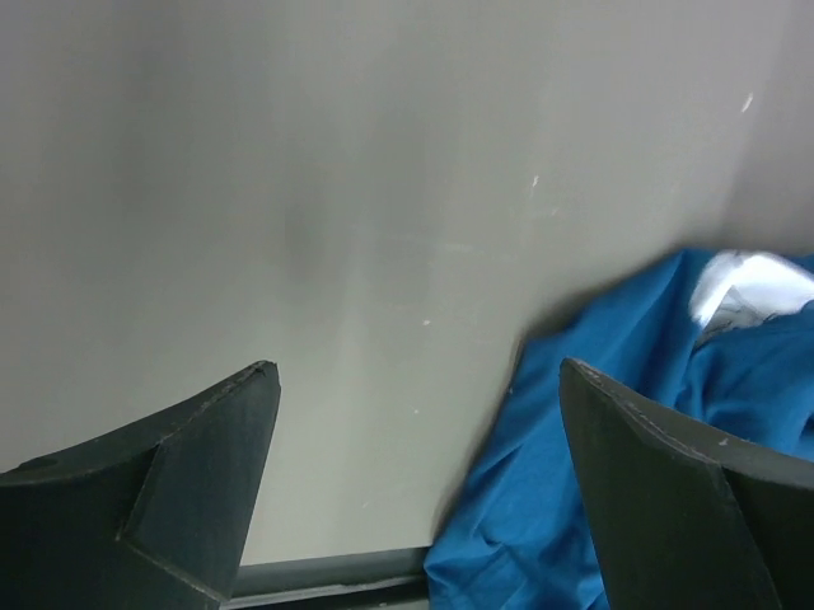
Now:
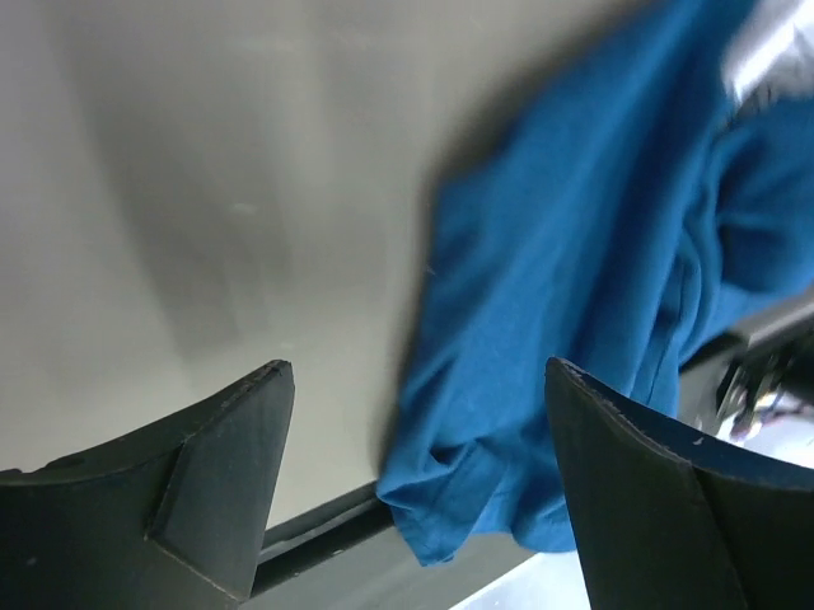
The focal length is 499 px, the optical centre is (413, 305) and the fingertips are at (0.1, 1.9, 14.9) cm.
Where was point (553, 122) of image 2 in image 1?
[599, 317]
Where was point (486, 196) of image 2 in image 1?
[556, 348]
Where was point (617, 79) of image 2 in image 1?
[636, 302]
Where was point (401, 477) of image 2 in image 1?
[449, 548]
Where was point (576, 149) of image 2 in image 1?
[611, 336]
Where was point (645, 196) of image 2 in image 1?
[652, 379]
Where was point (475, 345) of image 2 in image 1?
[525, 455]
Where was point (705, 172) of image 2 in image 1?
[688, 372]
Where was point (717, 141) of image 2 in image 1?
[694, 354]
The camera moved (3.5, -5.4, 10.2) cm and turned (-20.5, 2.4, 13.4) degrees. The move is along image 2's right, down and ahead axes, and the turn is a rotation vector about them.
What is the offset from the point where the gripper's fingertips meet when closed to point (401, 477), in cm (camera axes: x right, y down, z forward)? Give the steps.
In image 1: (449, 548)
Lens distortion: small
With the camera's turn undone = (449, 548) rotated by (20.5, -2.4, -13.4) degrees = (456, 343)
Parallax in y = 343 − 477 = -134 px
Pixels from centre = 343 − 305 = 38 px
Depth = (focal length × move down − pixels from centre × move ahead) / parallax = (499 × (-5.4) − 38 × 10.2) / (-134) = (-2694.6 − 387.6) / (-134) = -3082.2 / (-134) = 23.0 cm
Right of the camera = (x − centre x) × depth / focal length = (401 − 413) × 23.0 / 499 = -0.6 cm
Down from the camera = (y − centre y) × depth / focal length = (477 − 305) × 23.0 / 499 = 7.9 cm
From the fingertips = (right, down, depth) − fingertips = (-0.6, 7.9, 23.0) − (0.1, 1.9, 14.9) = (-0.7, 6.0, 8.1) cm
Between the fingers? no
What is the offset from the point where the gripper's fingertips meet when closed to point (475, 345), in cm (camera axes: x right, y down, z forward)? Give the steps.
In image 1: (525, 455)
Lens distortion: small
With the camera's turn undone = (525, 455) rotated by (20.5, -2.4, -13.4) degrees = (510, 247)
Parallax in y = 247 − 345 = -98 px
Pixels from centre = 247 − 305 = -58 px
Depth = (focal length × move down − pixels from centre × move ahead) / parallax = (499 × (-5.4) − (-58) × 10.2) / (-98) = (-2694.6 − (-591.6)) / (-98) = -2103 / (-98) = 21.5 cm
Right of the camera = (x − centre x) × depth / focal length = (475 − 413) × 21.5 / 499 = 2.7 cm
Down from the camera = (y − centre y) × depth / focal length = (345 − 305) × 21.5 / 499 = 1.7 cm
From the fingertips = (right, down, depth) − fingertips = (2.7, 1.7, 21.5) − (0.1, 1.9, 14.9) = (2.6, -0.2, 6.6) cm
Between the fingers? no
